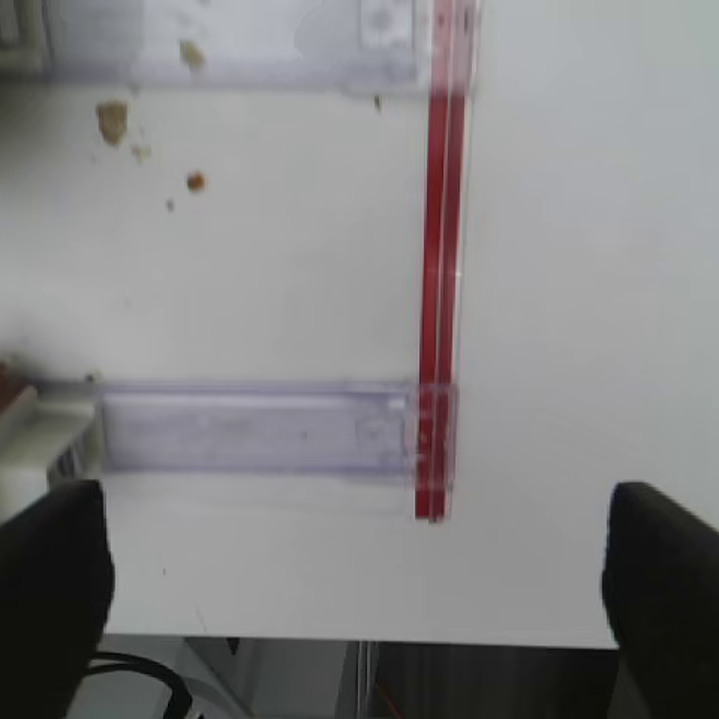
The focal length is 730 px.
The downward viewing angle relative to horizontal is 68°.
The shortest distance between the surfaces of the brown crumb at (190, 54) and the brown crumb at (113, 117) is 21 millimetres.
